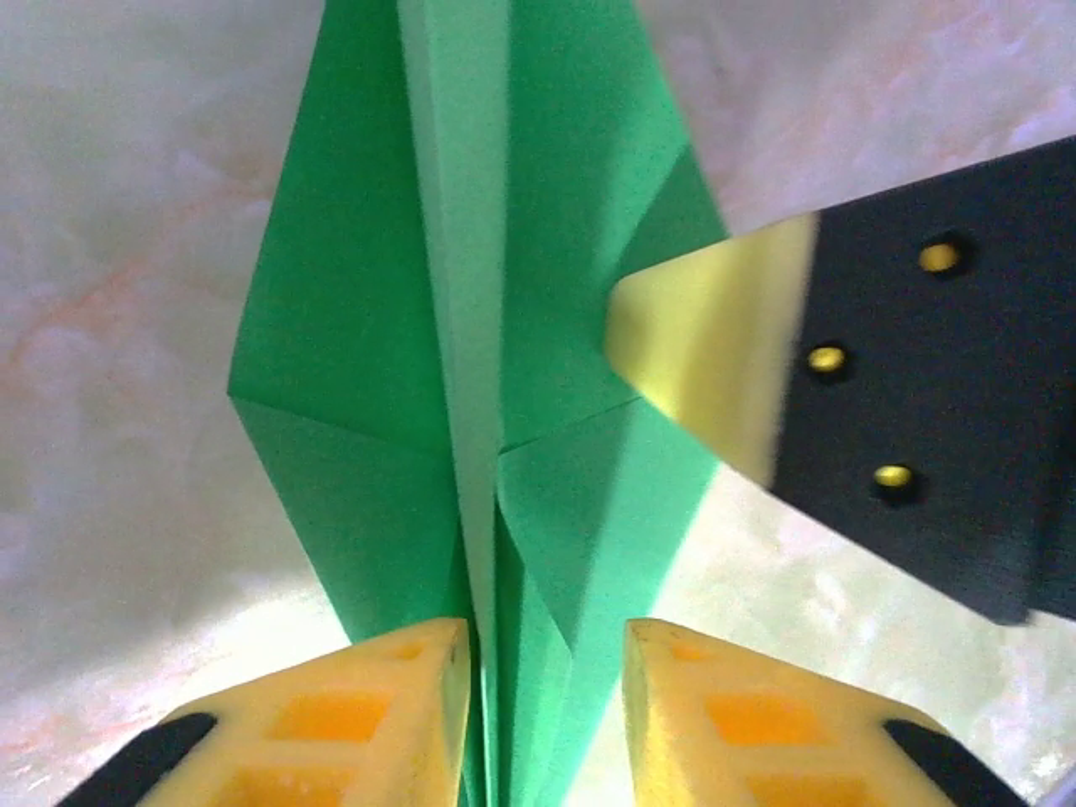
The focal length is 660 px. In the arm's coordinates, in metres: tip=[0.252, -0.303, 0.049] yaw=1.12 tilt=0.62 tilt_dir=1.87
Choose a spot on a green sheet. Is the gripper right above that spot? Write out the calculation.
Green sheet: at (491, 160)
Going straight down, the gripper lands at: (456, 538)
Error right in the image ≈ 0.002 m
Error up in the image ≈ 0.069 m
Image right, in the arm's axes = (cos(yaw), sin(yaw)) = (cos(1.12), sin(1.12)) = (0.436, 0.900)
Image up, in the arm's axes = (-sin(yaw), cos(yaw)) = (-0.900, 0.436)
Move = error right * image right + error up * image up = 0.002 * (0.436, 0.900) + 0.069 * (-0.900, 0.436) = (-0.061, 0.032) m
Goal = tip + move = (0.252, -0.303) + (-0.061, 0.032) = (0.191, -0.271) m
Length of the move = sqrt((-0.061)^2 + 0.032^2) = 0.069 m
Lined up (within 0.02 m)? 0.069 >= 0.02, so no
